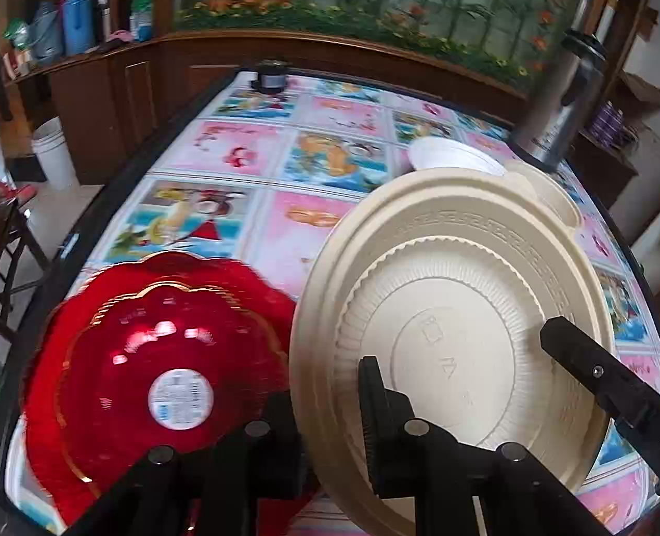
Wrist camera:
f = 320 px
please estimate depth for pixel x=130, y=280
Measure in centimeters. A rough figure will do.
Depth: 19cm.

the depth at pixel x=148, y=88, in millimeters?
Pixel x=148, y=88 sits about 1114mm away.

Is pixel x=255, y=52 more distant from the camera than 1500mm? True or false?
False

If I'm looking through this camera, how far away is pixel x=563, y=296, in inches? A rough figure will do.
I'd estimate 5in.

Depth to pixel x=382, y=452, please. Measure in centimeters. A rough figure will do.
Estimated at 7cm.

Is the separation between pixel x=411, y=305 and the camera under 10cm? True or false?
False

